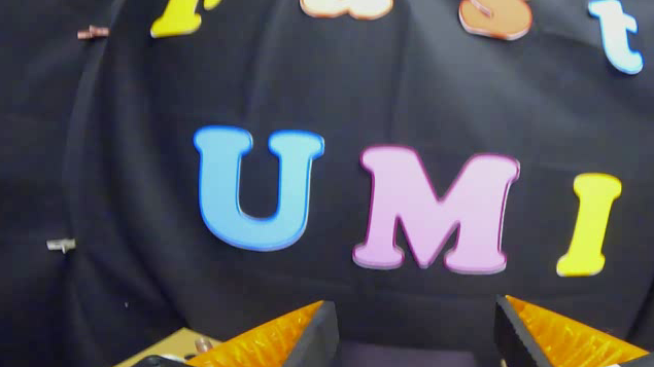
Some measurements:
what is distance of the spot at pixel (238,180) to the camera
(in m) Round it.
Looks like 0.77m.

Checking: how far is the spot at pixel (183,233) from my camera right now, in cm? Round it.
It's 80cm away.

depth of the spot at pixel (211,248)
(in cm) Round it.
The depth is 79cm.

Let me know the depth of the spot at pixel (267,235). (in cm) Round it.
Estimated at 75cm.

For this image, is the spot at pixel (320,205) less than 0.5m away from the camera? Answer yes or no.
No.

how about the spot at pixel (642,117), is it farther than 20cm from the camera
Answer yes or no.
Yes.

